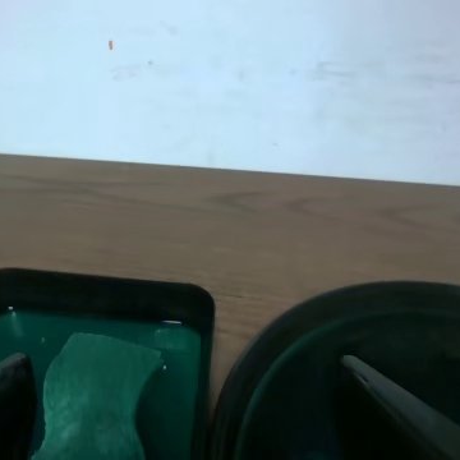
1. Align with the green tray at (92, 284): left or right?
left
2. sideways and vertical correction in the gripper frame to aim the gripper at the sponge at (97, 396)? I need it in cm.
left 5.1 cm / down 12.8 cm
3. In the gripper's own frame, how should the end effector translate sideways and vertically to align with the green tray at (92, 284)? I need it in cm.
left 7.3 cm / down 11.5 cm
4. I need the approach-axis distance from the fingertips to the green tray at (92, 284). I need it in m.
~0.212 m
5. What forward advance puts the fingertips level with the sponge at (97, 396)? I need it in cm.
~11.0 cm
